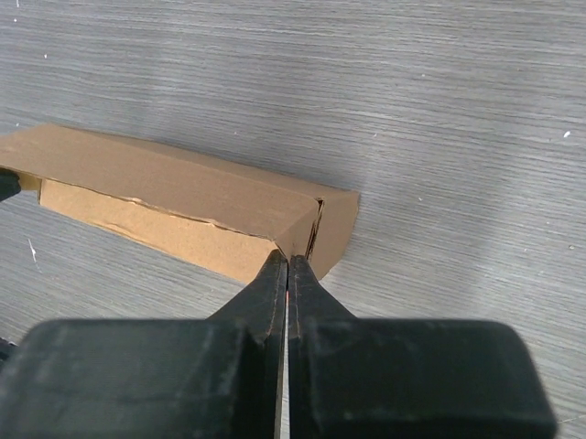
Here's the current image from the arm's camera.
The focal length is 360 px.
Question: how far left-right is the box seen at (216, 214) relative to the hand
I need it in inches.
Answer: 1.1 inches to the left.

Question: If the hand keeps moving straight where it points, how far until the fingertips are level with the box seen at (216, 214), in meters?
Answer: About 0.014 meters.

